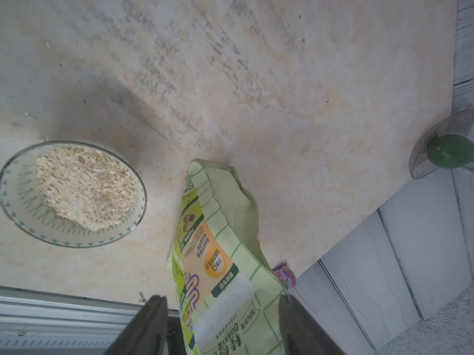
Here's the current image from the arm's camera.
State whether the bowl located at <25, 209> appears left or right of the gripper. left
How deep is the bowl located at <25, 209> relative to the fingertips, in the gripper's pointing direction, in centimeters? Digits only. 9.9
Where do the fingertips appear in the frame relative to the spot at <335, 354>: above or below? above
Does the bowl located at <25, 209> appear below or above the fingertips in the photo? above
